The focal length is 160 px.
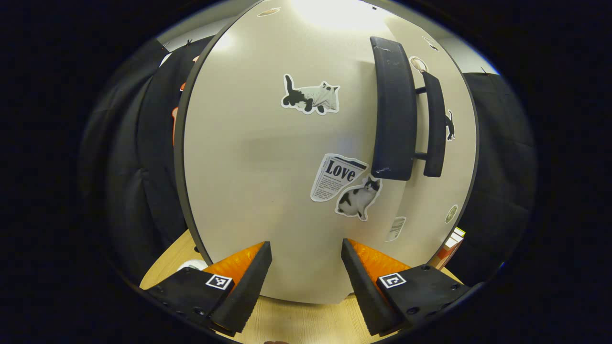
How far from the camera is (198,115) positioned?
113mm

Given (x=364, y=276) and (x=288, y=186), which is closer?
(x=364, y=276)

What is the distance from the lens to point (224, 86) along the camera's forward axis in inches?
4.17

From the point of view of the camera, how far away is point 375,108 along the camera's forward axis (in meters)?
0.115

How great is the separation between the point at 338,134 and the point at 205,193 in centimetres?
14.6

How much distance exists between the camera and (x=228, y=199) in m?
0.136

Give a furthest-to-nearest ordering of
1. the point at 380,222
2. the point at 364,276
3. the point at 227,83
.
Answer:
1. the point at 380,222
2. the point at 227,83
3. the point at 364,276

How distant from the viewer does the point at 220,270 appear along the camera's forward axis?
77mm

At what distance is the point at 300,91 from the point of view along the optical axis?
0.110 m

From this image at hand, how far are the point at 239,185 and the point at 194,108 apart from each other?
0.340ft

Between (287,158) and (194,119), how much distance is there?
107 mm

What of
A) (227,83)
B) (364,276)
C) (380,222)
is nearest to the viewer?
(364,276)

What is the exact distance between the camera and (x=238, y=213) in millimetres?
140

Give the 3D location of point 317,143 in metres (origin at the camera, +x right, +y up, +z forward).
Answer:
(0.010, 0.028, 0.123)

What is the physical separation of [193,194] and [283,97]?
0.480 feet

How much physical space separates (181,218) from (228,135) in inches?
34.11

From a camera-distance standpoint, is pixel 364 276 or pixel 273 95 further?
pixel 273 95

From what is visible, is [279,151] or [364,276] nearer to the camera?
[364,276]

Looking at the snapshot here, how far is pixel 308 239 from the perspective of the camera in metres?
0.149

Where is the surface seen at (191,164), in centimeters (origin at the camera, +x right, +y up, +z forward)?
(-11.8, 1.1, 12.6)

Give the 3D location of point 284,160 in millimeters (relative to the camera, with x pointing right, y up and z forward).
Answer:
(-18, 12, 126)

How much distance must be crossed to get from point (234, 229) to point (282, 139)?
119mm

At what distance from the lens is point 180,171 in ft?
0.421
